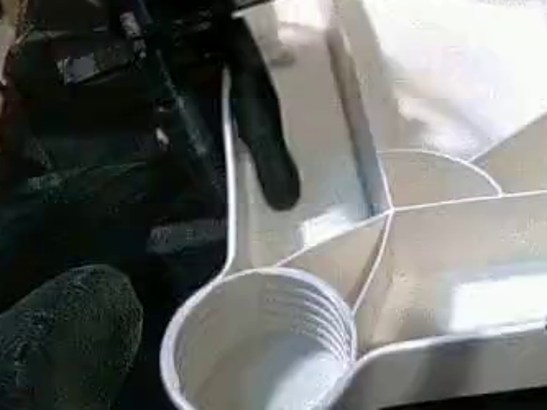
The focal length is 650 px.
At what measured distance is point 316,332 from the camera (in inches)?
8.08

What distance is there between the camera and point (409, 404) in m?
0.194

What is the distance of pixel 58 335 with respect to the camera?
7.9 centimetres

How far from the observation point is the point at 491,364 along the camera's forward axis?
18.2cm

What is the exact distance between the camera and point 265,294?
202 millimetres

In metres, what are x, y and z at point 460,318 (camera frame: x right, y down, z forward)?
(0.064, 0.039, 0.215)

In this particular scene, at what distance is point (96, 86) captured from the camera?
34.0cm

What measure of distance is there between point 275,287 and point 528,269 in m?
0.095

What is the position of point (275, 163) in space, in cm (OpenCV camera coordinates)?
(0.1, -1.7, 26.6)

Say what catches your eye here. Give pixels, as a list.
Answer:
- threaded corner socket [263,363]

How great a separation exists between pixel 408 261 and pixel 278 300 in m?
0.054

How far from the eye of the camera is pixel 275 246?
249mm

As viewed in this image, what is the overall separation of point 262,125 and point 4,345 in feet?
0.665

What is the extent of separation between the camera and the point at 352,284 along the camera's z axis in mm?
216
